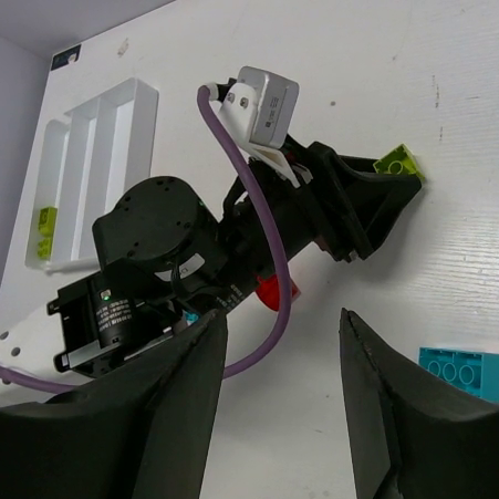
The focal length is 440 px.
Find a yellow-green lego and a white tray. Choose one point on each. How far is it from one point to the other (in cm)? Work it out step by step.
Yellow-green lego: pixel (47, 220), depth ≈ 72.2 cm
White tray: pixel (95, 157), depth ≈ 68.4 cm
Offset in the image plane ≈ 13.9 cm
Depth offset = 72.2 - 68.4 = 3.8 cm
Total distance = √(offset in the image plane² + depth offset²) = √(13.9² + 3.8²) = 14.4 cm
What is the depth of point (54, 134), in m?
0.761
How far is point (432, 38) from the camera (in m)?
0.398
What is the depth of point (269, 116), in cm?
26.4
